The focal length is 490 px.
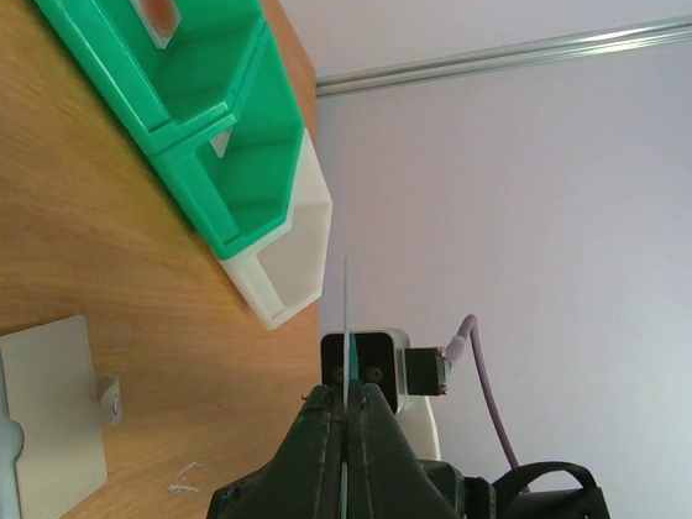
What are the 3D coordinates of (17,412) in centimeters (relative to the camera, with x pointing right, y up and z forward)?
(-16.8, -7.8, 24.6)

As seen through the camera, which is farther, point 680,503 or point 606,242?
point 606,242

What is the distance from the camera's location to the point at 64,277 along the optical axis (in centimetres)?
28.5

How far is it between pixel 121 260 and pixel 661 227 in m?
0.730

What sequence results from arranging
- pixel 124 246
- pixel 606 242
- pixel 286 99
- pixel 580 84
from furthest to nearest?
pixel 580 84
pixel 606 242
pixel 286 99
pixel 124 246

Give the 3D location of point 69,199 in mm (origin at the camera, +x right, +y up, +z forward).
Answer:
(-170, 37, 292)

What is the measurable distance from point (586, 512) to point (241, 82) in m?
0.349

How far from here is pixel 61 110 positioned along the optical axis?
11.38 inches

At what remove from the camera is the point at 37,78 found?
0.900ft

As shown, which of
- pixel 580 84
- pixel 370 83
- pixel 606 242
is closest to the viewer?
pixel 606 242

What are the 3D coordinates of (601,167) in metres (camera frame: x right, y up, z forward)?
(0.404, 0.146, 0.759)

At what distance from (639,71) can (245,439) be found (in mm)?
811

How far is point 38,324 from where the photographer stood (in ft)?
0.871

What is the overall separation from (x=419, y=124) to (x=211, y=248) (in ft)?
1.832

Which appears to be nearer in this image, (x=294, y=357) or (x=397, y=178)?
(x=294, y=357)

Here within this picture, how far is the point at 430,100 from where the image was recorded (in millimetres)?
861

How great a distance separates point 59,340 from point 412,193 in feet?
2.093

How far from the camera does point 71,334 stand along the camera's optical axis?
0.934 ft

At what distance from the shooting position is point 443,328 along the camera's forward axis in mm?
763

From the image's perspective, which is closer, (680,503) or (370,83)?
(680,503)

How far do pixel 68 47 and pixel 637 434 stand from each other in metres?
0.769

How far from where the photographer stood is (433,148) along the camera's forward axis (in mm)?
838

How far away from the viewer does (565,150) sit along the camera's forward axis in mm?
780
